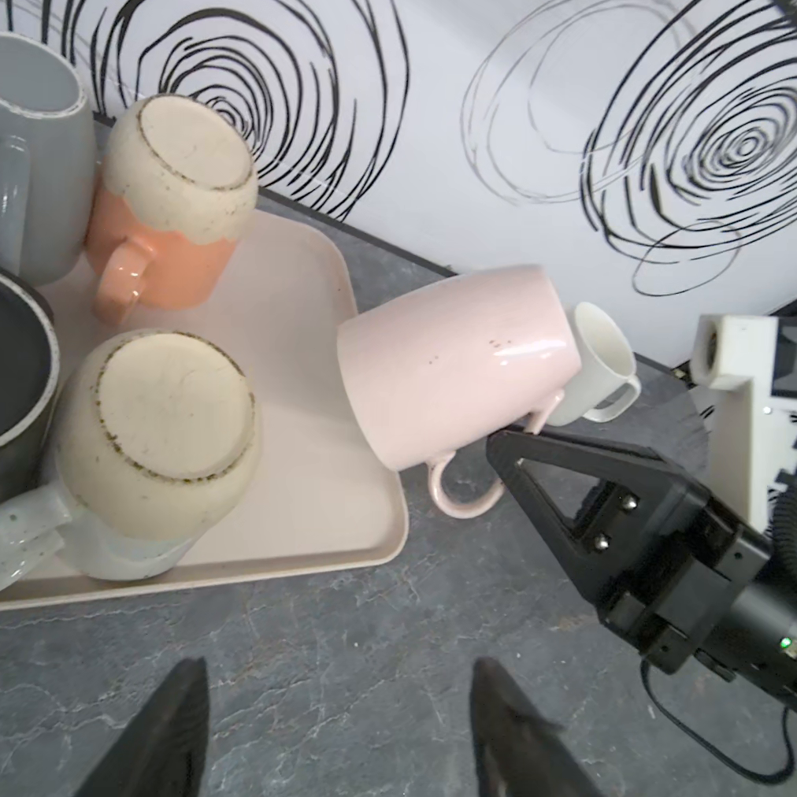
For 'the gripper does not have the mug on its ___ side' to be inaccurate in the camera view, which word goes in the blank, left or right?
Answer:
Right.
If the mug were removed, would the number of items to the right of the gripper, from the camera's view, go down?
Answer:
Yes.
